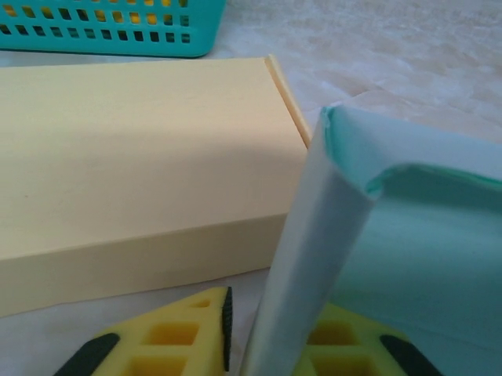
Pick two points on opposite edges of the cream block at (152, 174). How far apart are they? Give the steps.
Actual size ~ 10.7 cm
Edges: (148, 62), (157, 289)
Size in pixels = sqrt((157 - 148)**2 + (289 - 62)**2) = 227 px
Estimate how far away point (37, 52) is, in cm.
22.0
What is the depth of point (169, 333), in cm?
7.2
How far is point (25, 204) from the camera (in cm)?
10.0
